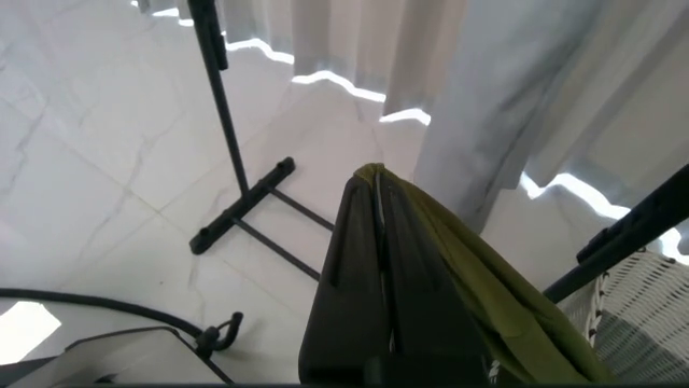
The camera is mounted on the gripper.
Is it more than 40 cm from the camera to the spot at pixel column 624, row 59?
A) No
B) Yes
B
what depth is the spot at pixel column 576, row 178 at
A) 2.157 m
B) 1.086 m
B
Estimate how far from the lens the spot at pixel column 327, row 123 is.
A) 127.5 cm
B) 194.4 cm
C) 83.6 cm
A
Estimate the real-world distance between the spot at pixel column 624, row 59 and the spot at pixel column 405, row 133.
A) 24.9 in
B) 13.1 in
A
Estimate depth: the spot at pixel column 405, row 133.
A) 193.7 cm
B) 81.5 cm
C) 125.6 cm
C
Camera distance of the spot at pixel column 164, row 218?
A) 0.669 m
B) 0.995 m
B
